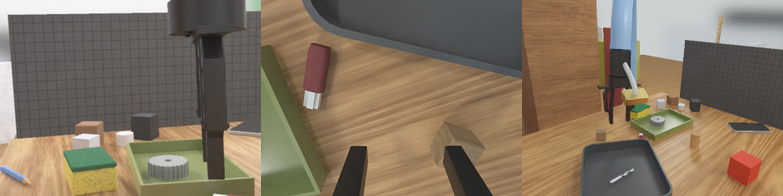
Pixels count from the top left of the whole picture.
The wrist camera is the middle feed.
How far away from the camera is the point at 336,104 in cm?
17.2

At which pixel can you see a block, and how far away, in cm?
(455, 138), 15.6 cm

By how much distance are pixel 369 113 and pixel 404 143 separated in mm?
45

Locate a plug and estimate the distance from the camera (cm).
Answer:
(316,74), 14.9 cm

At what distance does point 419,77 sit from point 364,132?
2.77 inches

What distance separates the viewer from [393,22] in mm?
147

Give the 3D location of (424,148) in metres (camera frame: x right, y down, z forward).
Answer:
(0.032, 0.050, 0.194)

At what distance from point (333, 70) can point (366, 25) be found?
0.045 meters

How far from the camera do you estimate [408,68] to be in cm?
16.4

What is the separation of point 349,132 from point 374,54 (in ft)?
0.246

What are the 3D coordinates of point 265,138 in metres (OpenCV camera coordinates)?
(-0.113, 0.036, 0.177)

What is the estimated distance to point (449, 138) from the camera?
16.1 cm

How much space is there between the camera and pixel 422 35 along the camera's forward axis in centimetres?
15.2

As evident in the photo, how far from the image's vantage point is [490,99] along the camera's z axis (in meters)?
0.178

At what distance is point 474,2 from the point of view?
14.5 centimetres

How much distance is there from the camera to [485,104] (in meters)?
0.179
